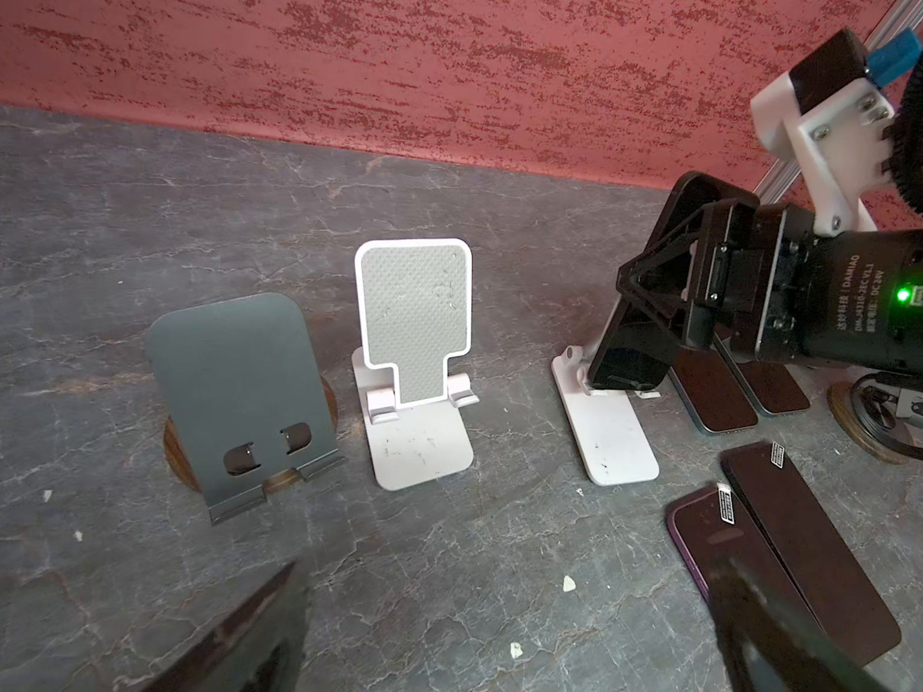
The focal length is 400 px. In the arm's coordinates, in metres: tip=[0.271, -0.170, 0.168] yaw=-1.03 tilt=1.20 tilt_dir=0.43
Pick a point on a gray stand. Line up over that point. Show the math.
Gray stand: at (235, 380)
Where the gripper would land: (424, 665)
Error right in the image ≈ -0.118 m
Error up in the image ≈ 0.103 m
Image right, in the arm's axes = (cos(yaw), sin(yaw)) = (cos(-1.03), sin(-1.03)) = (0.515, -0.857)
Image up, in the arm's axes = (-sin(yaw), cos(yaw)) = (0.857, 0.515)
Move = error right × image right + error up × image up = -0.118 × (0.515, -0.857) + 0.103 × (0.857, 0.515) = (0.028, 0.154) m
Target = tip + move = (0.271, -0.170) + (0.028, 0.154) = (0.299, -0.016) m
Length of the move = √(0.028² + 0.154²) = 0.157 m
Lined up before moving (within 0.02 m)? 0.157 ≥ 0.02, so no
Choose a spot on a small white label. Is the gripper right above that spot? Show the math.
Small white label: at (726, 504)
Where the gripper would land: (424, 665)
Error right in the image ≈ 0.219 m
Error up in the image ≈ 0.096 m
Image right, in the arm's axes = (cos(yaw), sin(yaw)) = (cos(-1.03), sin(-1.03)) = (0.515, -0.857)
Image up, in the arm's axes = (-sin(yaw), cos(yaw)) = (0.857, 0.515)
Move = error right × image right + error up × image up = 0.219 × (0.515, -0.857) + 0.096 × (0.857, 0.515) = (0.195, -0.138) m
Target = tip + move = (0.271, -0.170) + (0.195, -0.138) = (0.466, -0.308) m
Length of the move = √(0.195² + (-0.138)²) = 0.239 m
Lined up (within 0.02 m)? 0.239 ≥ 0.02, so no
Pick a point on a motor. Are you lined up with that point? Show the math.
Motor: at (868, 300)
Where the gripper would land: (424, 665)
Error right in the image ≈ 0.139 m
Error up in the image ≈ 0.094 m
Image right, in the arm's axes = (cos(yaw), sin(yaw)) = (cos(-1.03), sin(-1.03)) = (0.515, -0.857)
Image up, in the arm's axes = (-sin(yaw), cos(yaw)) = (0.857, 0.515)
Move = error right × image right + error up × image up = 0.139 × (0.515, -0.857) + 0.094 × (0.857, 0.515) = (0.152, -0.071) m
Target = tip + move = (0.271, -0.170) + (0.152, -0.071) = (0.423, -0.241) m
Length of the move = √(0.152² + (-0.071)²) = 0.168 m
Lined up (within 0.02 m)? 0.168 ≥ 0.02, so no
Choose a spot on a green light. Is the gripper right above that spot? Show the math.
Green light: at (903, 294)
Where the gripper would land: (424, 665)
Error right in the image ≈ 0.143 m
Error up in the image ≈ 0.088 m
Image right, in the arm's axes = (cos(yaw), sin(yaw)) = (cos(-1.03), sin(-1.03)) = (0.515, -0.857)
Image up, in the arm's axes = (-sin(yaw), cos(yaw)) = (0.857, 0.515)
Move = error right × image right + error up × image up = 0.143 × (0.515, -0.857) + 0.088 × (0.857, 0.515) = (0.149, -0.077) m
Target = tip + move = (0.271, -0.170) + (0.149, -0.077) = (0.420, -0.247) m
Length of the move = √(0.149² + (-0.077)²) = 0.168 m
Lined up (within 0.02 m)? 0.168 ≥ 0.02, so no
